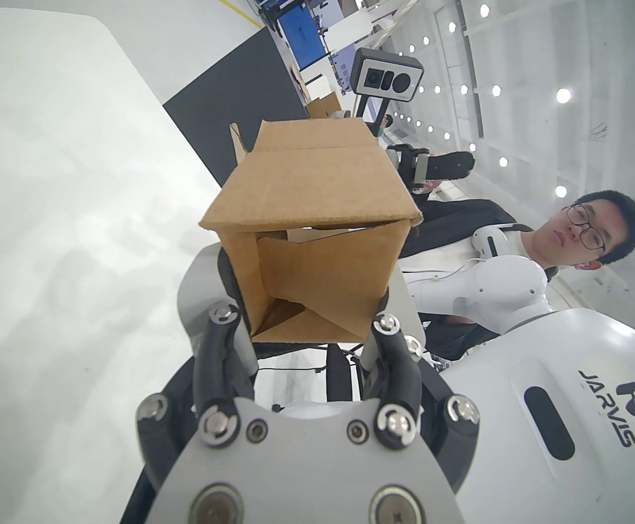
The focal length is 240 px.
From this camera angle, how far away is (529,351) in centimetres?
26.2

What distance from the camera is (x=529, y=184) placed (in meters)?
4.276

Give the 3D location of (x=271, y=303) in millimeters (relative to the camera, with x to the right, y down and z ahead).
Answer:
(-21, 21, 132)

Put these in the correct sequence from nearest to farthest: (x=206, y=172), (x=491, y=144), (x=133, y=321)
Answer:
(x=133, y=321) < (x=206, y=172) < (x=491, y=144)

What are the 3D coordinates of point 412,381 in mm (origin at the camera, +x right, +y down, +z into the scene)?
(30, 34, 68)

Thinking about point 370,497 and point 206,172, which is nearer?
point 370,497

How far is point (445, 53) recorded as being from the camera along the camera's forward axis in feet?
15.680

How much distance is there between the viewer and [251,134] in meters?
1.007

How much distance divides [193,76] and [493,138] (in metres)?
5.583

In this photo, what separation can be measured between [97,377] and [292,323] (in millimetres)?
324

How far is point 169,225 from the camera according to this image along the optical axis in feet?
1.491

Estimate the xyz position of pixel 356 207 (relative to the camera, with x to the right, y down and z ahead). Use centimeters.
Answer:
(1.6, -2.0, 8.2)

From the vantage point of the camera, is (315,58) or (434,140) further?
(434,140)

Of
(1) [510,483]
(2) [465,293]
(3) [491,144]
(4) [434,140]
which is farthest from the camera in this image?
(4) [434,140]

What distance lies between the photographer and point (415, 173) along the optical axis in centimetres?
22.2

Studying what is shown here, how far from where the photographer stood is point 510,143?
4292 mm

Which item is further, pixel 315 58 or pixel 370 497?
pixel 315 58

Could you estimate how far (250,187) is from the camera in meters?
0.098

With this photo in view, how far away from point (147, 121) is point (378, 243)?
1.974 feet

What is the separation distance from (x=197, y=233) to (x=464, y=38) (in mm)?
6659

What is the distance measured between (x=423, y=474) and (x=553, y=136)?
5.606 m

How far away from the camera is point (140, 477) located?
29.7 cm

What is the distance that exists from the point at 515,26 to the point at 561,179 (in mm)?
2587
